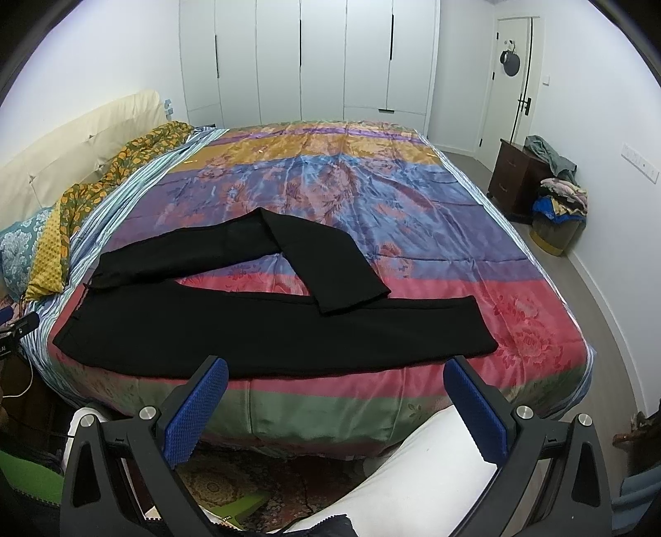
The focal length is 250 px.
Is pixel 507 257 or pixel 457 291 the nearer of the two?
pixel 457 291

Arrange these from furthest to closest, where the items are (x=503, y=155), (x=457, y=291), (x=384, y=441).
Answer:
(x=503, y=155), (x=457, y=291), (x=384, y=441)

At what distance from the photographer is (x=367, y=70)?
1.644m

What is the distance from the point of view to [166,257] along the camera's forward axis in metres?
0.519

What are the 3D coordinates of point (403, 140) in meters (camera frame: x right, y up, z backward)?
(0.380, 0.789, -1.203)

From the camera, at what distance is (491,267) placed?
505 millimetres

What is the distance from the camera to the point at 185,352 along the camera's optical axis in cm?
35.1

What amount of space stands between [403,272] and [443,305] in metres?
0.109

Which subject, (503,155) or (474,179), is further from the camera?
(474,179)

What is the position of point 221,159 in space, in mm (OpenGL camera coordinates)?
(-527, 582, -1003)

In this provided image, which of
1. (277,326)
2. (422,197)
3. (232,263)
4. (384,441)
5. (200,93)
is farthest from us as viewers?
(200,93)

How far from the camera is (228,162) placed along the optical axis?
970 millimetres

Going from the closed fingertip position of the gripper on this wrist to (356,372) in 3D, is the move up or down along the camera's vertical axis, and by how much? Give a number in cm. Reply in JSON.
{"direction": "down", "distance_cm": 8.6}

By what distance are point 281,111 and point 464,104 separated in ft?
6.604

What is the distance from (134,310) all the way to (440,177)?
1.029 m

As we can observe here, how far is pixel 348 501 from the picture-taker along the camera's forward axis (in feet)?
0.665

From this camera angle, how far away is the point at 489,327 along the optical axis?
39.1 centimetres

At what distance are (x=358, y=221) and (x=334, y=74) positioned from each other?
2004 millimetres

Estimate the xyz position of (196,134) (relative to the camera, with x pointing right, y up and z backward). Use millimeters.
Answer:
(-923, 1000, -1310)

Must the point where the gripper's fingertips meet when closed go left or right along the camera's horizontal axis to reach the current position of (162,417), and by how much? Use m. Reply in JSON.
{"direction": "left", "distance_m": 0.059}

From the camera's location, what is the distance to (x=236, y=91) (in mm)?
1739

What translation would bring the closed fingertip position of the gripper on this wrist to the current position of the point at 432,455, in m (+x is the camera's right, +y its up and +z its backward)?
(0.105, -0.150, -0.087)

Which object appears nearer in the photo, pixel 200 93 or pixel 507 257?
pixel 507 257

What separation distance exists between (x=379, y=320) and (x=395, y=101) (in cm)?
233.2

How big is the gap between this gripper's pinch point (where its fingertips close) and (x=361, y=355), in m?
0.235

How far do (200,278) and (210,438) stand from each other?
12.75 inches

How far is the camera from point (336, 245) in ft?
1.763
